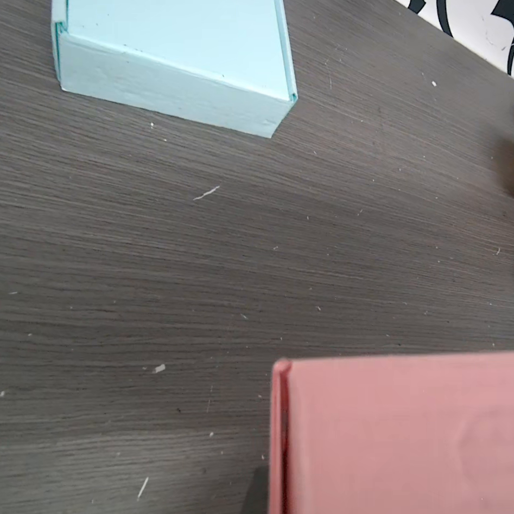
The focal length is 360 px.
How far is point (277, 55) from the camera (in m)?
0.272
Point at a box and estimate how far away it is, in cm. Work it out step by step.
Location: (175, 43)
Opposite edges: (54, 53), (291, 53)
Apparent span = 291 − 54 = 237 px
Physical span ≈ 15.8 cm
Depth = focal length × physical span / apparent span = 360 × 15.8 / 237 = 24.0 cm
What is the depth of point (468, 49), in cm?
53.5
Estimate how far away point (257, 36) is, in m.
0.267
